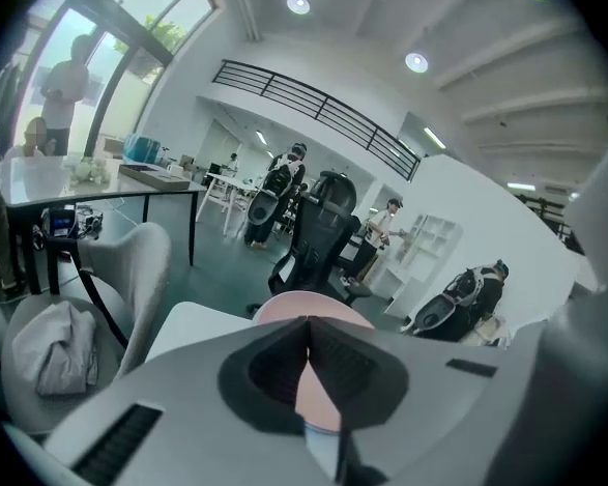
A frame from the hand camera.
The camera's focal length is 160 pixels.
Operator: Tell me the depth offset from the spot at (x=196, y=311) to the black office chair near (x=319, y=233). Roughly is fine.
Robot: 0.6 metres.
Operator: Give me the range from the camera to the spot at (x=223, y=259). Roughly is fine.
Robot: 1.6 metres.
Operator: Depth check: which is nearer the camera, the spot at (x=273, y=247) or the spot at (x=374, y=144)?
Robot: The spot at (x=273, y=247).
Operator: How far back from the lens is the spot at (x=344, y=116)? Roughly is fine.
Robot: 3.2 metres.
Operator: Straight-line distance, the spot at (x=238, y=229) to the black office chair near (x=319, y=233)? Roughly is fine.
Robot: 2.1 metres.
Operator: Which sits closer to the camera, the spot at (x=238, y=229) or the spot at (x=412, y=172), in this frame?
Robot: The spot at (x=238, y=229).
